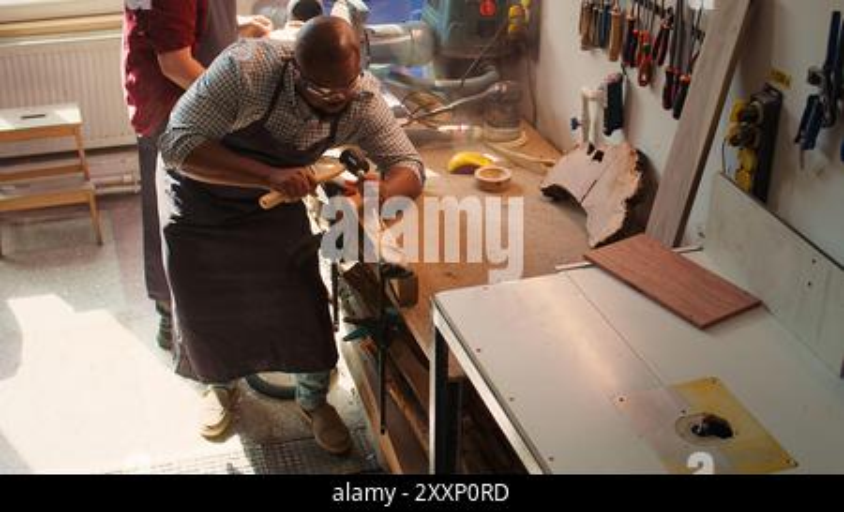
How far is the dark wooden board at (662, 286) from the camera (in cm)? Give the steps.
Endpoints: (584, 256), (761, 303)
Physical size ≈ 36.1 cm
Apparent size = √((761 − 584)² + (303 − 256)²) = 183 px
Focal length ≈ 960 px
Distance = focal length × physical size / apparent size = 960 × 36.1 / 183 = 189.4 cm
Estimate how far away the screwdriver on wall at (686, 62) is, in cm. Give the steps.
Endpoints: (701, 5), (676, 119)
Physical size ≈ 25.9 cm
Apparent size = √((701 − 676)² + (119 − 5)²) = 117 px
Distance = focal length × physical size / apparent size = 960 × 25.9 / 117 = 212.5 cm
